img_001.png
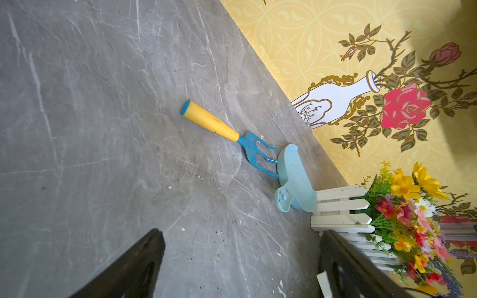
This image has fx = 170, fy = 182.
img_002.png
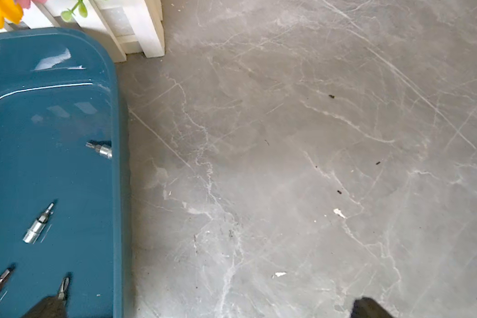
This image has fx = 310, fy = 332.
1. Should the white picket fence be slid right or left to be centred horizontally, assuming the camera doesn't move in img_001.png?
left
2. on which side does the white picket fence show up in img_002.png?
left
